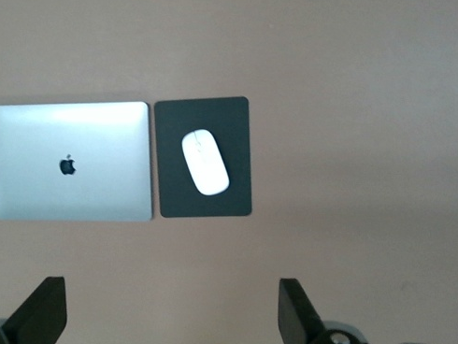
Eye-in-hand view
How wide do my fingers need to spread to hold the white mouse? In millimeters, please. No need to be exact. Approx. 57mm
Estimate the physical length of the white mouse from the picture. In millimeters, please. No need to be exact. Approx. 113mm
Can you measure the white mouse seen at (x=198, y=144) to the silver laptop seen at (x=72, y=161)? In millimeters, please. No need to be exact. Approx. 230mm
